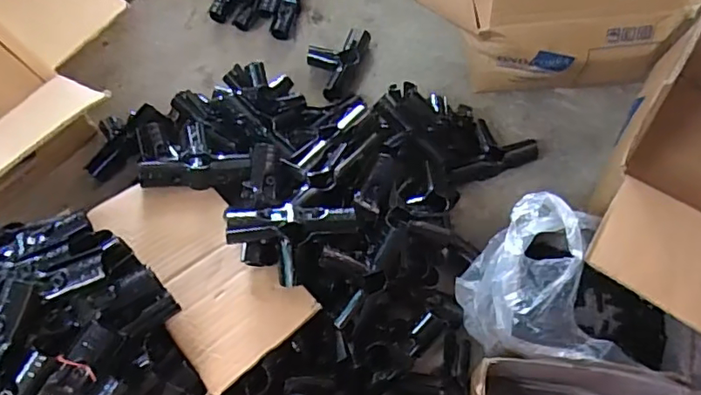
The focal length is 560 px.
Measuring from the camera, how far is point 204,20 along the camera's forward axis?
3.259 feet

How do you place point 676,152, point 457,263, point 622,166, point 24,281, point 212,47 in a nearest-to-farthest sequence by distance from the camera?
1. point 24,281
2. point 622,166
3. point 457,263
4. point 676,152
5. point 212,47

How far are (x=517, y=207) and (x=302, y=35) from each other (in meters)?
0.494

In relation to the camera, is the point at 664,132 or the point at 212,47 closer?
the point at 664,132

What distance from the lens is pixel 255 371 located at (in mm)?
576

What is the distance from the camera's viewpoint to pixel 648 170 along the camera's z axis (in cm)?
83.5

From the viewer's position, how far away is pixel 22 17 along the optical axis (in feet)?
2.660

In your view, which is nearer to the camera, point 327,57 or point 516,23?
point 516,23

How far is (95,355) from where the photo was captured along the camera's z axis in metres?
0.488

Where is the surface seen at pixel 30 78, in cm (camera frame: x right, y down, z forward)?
(-48.2, -17.9, 85.8)

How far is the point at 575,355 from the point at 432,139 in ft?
1.120

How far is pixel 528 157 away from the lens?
0.799 meters

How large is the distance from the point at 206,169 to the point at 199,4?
1.596 feet

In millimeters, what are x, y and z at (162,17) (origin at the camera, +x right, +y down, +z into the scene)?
(-329, -315, 993)

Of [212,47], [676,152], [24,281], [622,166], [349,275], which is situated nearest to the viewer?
[24,281]

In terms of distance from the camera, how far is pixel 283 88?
827 millimetres

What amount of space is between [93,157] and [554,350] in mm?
673

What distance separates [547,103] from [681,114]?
195mm

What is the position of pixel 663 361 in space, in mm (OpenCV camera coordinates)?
(370, 194, 660)

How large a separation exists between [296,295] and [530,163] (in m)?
0.428

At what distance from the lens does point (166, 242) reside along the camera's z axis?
2.046 feet

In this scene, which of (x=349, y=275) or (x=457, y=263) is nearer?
(x=349, y=275)

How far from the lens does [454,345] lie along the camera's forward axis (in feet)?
2.177
